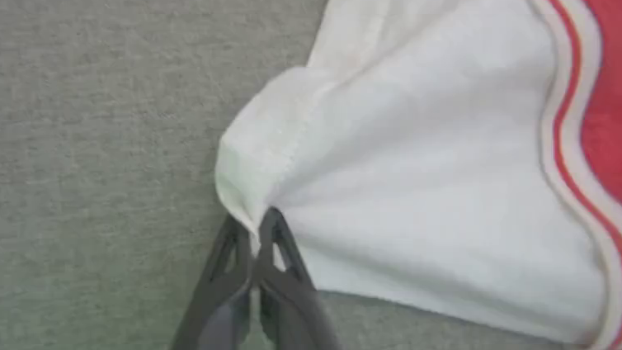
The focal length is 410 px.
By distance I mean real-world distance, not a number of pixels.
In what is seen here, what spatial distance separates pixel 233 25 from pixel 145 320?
0.095 metres

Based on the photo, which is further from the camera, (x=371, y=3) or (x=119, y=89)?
(x=371, y=3)

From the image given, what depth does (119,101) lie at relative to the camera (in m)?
0.114

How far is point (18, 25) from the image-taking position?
112 mm

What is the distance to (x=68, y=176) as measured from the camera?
0.105 metres

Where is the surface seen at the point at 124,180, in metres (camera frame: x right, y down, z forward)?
(-0.053, 0.001, 0.109)

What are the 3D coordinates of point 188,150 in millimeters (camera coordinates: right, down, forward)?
(-36, -8, 116)

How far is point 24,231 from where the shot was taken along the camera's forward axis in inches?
3.88

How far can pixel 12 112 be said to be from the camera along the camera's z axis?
0.105 meters

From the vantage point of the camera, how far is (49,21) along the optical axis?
0.115 metres

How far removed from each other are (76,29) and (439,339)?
14.7 centimetres

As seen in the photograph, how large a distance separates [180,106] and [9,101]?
0.050m

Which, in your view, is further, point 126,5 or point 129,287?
point 126,5

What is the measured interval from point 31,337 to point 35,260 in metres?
0.020

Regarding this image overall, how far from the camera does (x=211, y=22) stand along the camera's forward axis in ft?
0.424

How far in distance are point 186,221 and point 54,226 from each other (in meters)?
0.036

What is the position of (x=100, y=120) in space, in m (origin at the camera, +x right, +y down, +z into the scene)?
(-0.062, -0.017, 0.112)

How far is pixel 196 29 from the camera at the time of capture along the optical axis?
127mm

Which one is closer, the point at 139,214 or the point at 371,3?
the point at 139,214

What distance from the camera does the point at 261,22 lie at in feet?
0.439

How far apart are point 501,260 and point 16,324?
138 mm
